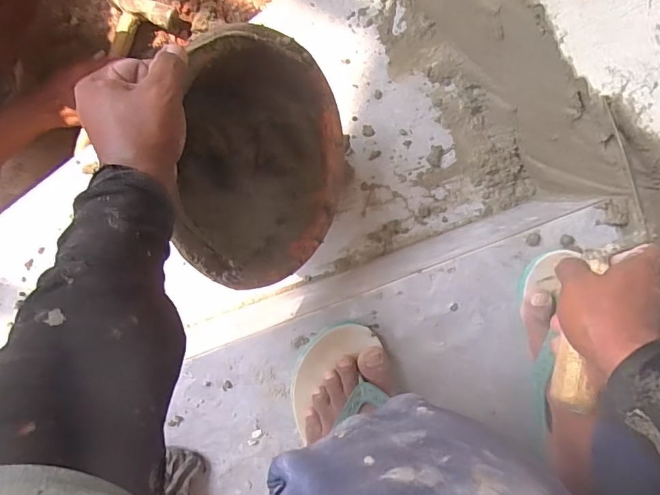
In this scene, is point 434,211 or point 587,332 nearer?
point 587,332

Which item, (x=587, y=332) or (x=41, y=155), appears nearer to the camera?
(x=587, y=332)

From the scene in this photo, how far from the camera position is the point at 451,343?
52.1cm

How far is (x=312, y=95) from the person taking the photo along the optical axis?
52.1 centimetres

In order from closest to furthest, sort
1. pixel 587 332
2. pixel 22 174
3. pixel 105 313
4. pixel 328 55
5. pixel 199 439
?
pixel 105 313 → pixel 587 332 → pixel 199 439 → pixel 328 55 → pixel 22 174

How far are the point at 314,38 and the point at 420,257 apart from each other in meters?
0.346

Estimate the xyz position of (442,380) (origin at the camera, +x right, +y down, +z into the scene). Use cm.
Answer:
(13.2, 15.5, 52.0)

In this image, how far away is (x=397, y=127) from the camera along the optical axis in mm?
656

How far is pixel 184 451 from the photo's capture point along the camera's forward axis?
0.476 m

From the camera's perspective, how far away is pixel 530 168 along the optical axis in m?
0.667

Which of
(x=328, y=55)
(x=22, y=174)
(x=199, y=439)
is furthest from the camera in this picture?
(x=22, y=174)

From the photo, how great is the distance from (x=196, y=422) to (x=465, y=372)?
1.016ft

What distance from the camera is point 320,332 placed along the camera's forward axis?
0.498 metres

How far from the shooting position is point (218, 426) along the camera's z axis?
19.17 inches

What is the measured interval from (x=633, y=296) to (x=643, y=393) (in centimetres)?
7.5

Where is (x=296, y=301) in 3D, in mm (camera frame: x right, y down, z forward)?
(-48, 76, 635)

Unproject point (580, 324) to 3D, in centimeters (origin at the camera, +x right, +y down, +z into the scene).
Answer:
(18.2, 5.6, 32.3)

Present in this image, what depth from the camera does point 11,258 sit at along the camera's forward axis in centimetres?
61.2

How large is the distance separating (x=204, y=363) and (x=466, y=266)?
31.5cm

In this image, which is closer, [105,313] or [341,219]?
[105,313]

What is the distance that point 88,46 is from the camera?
79.4cm

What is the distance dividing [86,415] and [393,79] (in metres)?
0.586

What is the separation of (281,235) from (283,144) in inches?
4.43
